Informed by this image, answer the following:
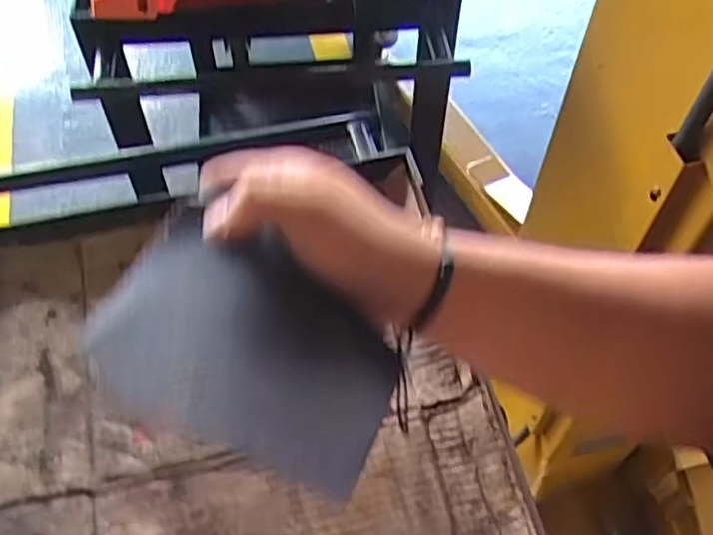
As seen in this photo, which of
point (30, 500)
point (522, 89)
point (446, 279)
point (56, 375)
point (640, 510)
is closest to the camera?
point (446, 279)

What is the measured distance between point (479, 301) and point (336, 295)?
7.8 centimetres

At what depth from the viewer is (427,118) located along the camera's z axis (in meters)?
1.235

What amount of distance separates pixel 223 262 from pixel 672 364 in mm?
245

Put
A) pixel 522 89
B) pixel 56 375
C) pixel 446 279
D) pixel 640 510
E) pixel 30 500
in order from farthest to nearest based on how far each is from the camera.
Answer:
pixel 522 89 > pixel 640 510 > pixel 56 375 > pixel 30 500 > pixel 446 279

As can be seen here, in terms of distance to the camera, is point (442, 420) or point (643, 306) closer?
point (643, 306)

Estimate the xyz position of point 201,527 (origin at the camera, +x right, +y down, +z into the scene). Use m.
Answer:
(-0.117, 0.196, 0.549)

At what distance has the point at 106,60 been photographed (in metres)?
0.850

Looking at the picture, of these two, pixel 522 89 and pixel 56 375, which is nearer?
pixel 56 375

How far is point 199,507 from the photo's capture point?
0.554m

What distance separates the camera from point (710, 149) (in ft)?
2.005

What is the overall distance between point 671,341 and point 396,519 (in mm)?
258

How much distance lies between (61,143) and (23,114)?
0.194 metres

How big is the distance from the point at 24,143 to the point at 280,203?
5.441 feet

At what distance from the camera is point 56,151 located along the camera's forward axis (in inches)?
69.01

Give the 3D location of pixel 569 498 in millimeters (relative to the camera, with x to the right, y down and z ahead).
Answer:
(379, 411, 1291)

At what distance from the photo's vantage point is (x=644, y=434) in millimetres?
407

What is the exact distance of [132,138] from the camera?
1015 millimetres

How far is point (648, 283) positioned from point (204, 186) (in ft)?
0.797

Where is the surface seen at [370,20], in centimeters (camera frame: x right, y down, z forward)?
(1.6, -28.2, 82.8)

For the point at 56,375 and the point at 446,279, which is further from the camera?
the point at 56,375

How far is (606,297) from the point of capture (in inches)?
15.30

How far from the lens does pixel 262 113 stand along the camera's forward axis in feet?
3.612
